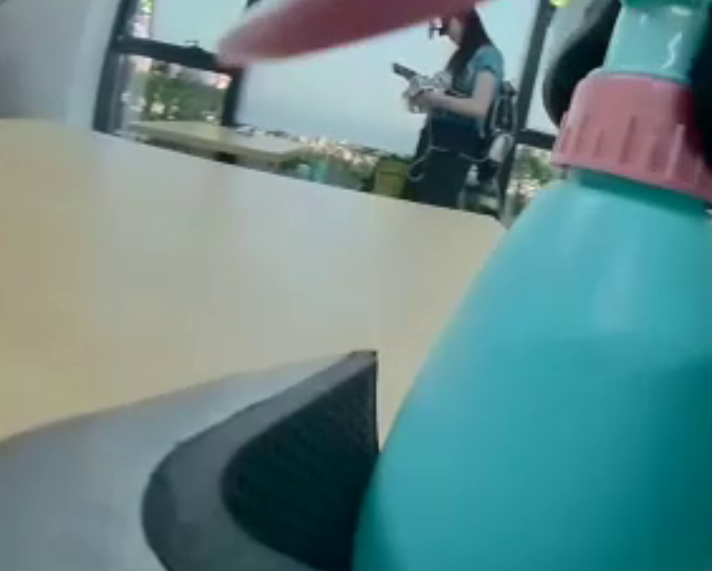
1. distance camera pixel (438, 107)
Reply in plain English.
That's 1.45 metres.
2. distance camera pixel (433, 130)
Reply in plain English.
That's 1.53 metres.
3. distance camera pixel (364, 157)
Reply in plain English.
That's 2.18 metres.
4. distance camera pixel (231, 107)
Reply in plain English.
That's 2.11 metres.
5. distance camera pixel (534, 79)
Reply in plain English.
That's 1.87 metres.
6. distance camera pixel (364, 162)
Reply in plain English.
That's 2.19 metres.
7. Give me the direct distance from pixel (528, 127) to pixel (364, 162). Reply in plain English.
My estimate is 1.01 metres.
8. Camera-to-pixel (528, 127) range? Reply in plain English.
I'd say 1.99 metres.
